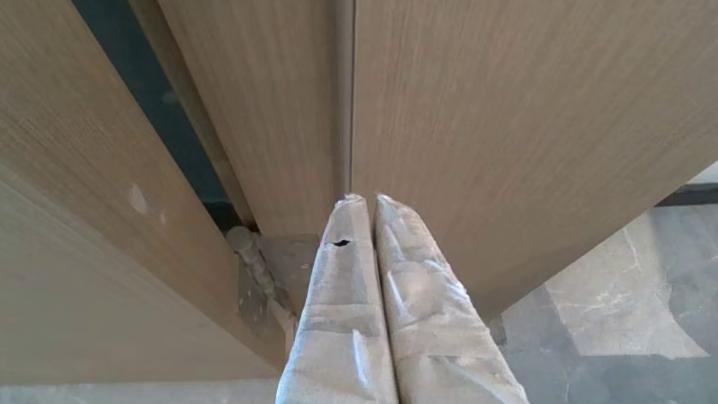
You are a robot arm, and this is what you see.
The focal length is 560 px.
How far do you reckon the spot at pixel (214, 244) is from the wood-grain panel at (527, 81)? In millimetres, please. 194 mm
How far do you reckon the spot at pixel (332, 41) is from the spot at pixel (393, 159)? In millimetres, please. 79 mm
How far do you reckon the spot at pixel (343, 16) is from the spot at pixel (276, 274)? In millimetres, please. 290 mm
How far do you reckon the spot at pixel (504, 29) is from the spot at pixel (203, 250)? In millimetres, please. 192 mm
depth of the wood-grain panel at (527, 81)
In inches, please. 8.4 in
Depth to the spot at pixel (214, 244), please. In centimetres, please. 32.2 cm
